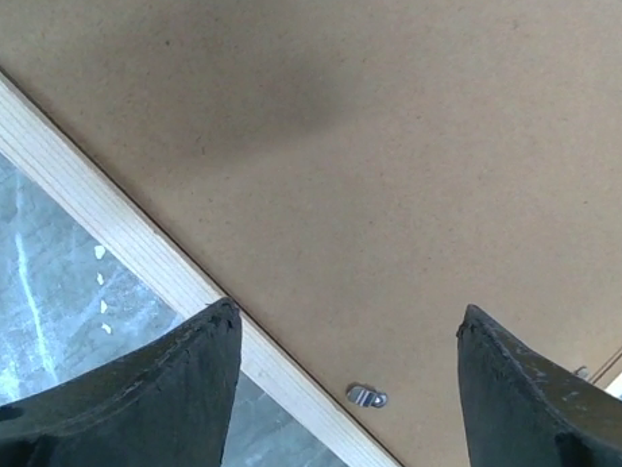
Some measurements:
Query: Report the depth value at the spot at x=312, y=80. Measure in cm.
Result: about 21.0 cm
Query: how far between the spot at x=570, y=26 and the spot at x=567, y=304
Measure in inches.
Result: about 5.4 in
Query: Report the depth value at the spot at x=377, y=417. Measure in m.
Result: about 0.269 m
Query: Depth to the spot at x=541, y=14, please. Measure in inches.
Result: about 9.2 in
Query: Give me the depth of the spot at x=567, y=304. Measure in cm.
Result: about 29.2 cm
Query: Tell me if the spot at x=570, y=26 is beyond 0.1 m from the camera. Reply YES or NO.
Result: YES
